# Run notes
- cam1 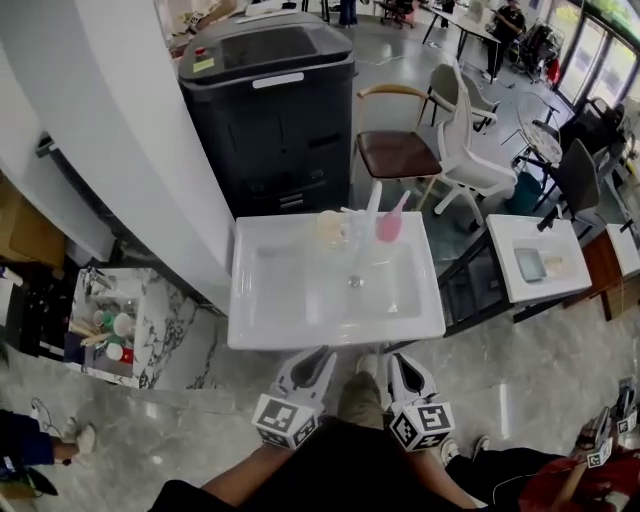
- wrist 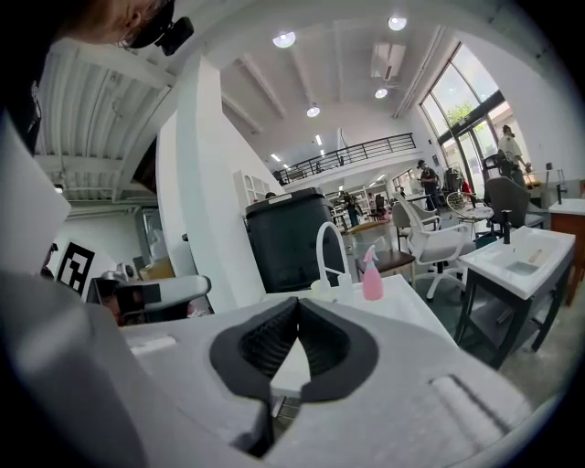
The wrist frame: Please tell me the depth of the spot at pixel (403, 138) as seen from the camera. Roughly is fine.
14 feet
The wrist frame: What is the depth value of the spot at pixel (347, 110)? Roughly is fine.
15 feet
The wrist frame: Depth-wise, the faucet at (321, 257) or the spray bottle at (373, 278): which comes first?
The faucet
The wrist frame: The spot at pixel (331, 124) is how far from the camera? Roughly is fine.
17 feet
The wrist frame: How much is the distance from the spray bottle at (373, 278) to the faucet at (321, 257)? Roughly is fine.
1 foot
